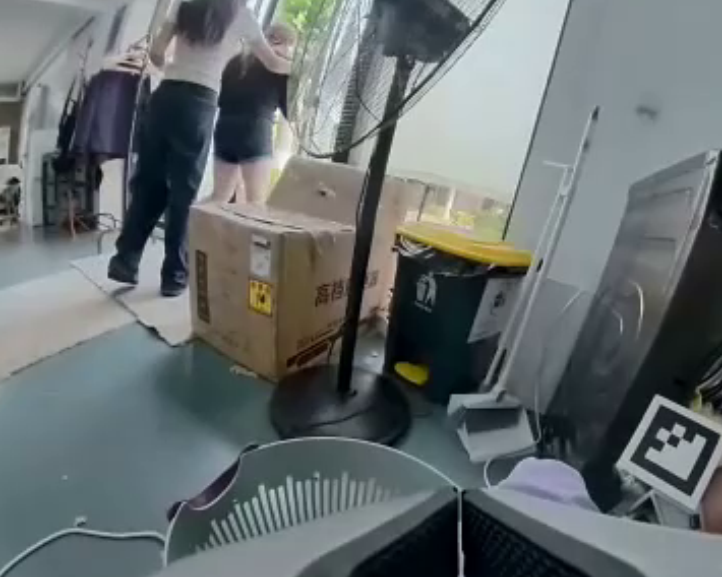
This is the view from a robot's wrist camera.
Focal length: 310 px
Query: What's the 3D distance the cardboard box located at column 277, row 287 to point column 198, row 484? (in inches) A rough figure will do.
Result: 20 in.
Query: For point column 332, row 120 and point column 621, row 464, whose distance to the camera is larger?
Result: Point column 332, row 120.
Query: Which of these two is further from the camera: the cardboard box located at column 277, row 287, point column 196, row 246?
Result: Point column 196, row 246.
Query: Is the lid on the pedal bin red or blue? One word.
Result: Yellow
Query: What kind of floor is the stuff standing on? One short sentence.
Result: It's standing on a smooth grey-green indoor floor.
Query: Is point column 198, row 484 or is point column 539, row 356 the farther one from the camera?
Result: Point column 539, row 356.
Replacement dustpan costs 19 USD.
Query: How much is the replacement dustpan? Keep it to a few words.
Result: 19 USD
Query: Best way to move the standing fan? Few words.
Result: Grip the pole, keep it upright
